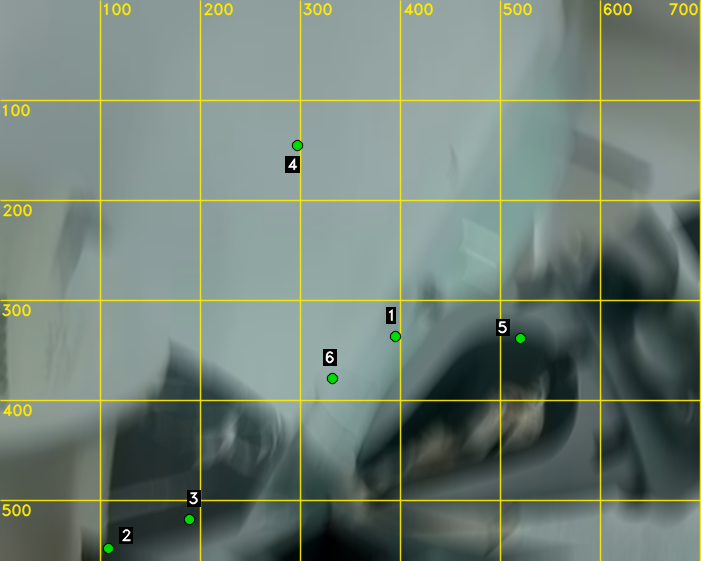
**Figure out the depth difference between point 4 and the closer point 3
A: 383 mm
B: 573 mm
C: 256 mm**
A

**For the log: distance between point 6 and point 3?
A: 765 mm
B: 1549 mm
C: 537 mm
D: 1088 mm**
A

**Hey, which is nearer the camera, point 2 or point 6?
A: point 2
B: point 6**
A

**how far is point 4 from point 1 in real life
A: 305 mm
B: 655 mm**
B

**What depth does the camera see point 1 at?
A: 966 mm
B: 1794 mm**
A

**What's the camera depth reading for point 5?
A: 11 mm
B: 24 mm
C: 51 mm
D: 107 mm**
D

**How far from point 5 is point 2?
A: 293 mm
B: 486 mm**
A

